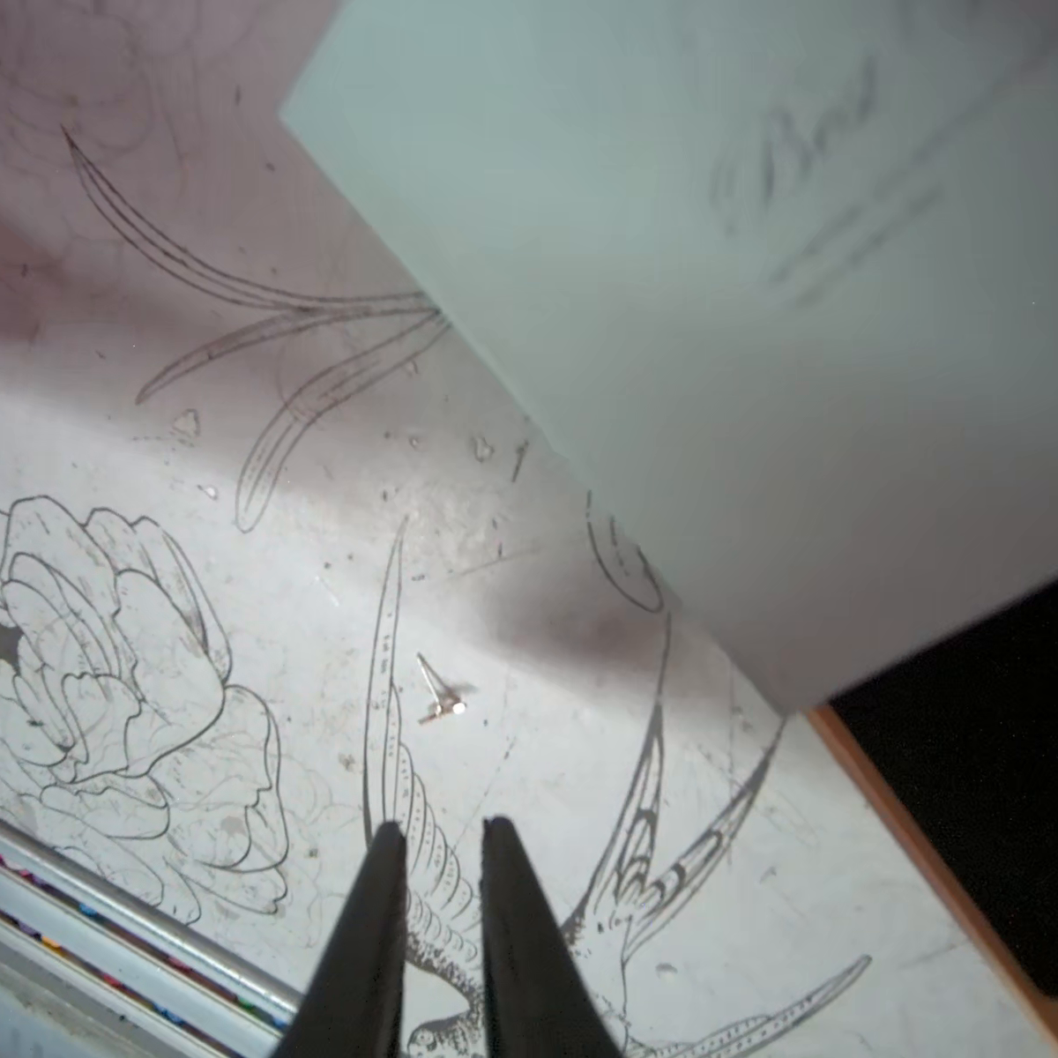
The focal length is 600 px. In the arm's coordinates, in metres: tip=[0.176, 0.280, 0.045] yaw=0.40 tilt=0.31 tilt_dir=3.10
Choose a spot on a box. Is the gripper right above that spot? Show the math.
Box: pixel (801, 321)
Spot straight below the gripper: (494, 707)
Offset right in the picture ≈ 0.036 m
Offset up in the picture ≈ 0.077 m
Picture right, in the arm's axes = (cos(yaw), sin(yaw)) = (cos(0.40), sin(0.40)) = (0.921, 0.389)
Picture up, in the arm's axes = (-sin(yaw), cos(yaw)) = (-0.389, 0.921)
Move = offset right * picture right + offset up * picture up = 0.036 * (0.921, 0.389) + 0.077 * (-0.389, 0.921) = (0.003, 0.085) m
Target = tip + move = (0.176, 0.280) + (0.003, 0.085) = (0.179, 0.365) m
Length of the move = sqrt(0.003^2 + 0.085^2) = 0.085 m
Lined up (within 0.02 m)? 0.085 >= 0.02, so no
